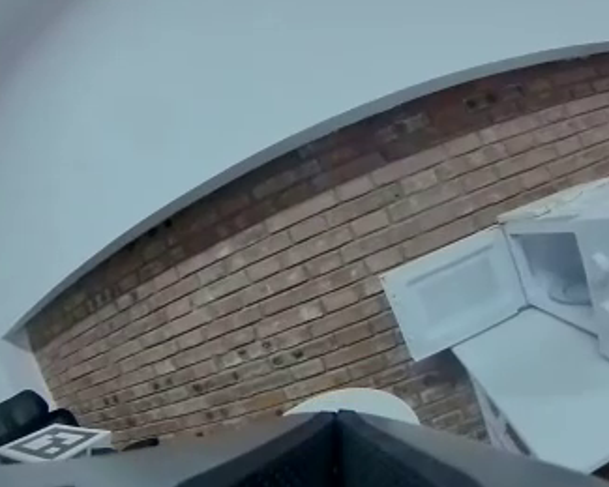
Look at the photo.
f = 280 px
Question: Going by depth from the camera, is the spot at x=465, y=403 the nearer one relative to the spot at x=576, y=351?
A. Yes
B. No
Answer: B. No

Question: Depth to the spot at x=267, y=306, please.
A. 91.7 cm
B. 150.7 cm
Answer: A. 91.7 cm

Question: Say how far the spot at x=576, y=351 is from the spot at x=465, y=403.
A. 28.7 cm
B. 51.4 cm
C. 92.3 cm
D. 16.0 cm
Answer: B. 51.4 cm

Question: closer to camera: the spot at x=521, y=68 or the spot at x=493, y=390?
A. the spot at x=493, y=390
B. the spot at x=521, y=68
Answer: A. the spot at x=493, y=390

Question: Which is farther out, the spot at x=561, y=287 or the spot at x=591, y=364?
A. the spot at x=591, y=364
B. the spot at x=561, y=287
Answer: B. the spot at x=561, y=287

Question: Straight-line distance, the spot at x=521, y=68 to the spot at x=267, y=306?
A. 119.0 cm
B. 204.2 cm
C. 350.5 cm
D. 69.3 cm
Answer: A. 119.0 cm

